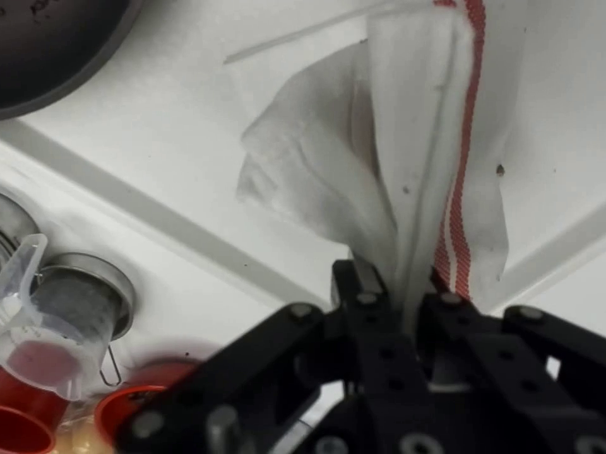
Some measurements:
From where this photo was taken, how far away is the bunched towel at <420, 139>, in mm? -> I'd say 141 mm.
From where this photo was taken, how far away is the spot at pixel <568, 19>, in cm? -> It's 26.9 cm away.
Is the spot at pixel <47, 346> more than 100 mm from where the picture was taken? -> Yes.
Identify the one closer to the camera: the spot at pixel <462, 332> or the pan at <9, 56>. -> The spot at pixel <462, 332> sits closer.
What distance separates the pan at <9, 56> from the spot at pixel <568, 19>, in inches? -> Straight line: 13.1 in.
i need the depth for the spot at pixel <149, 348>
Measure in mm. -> The spot at pixel <149, 348> sits about 474 mm away.
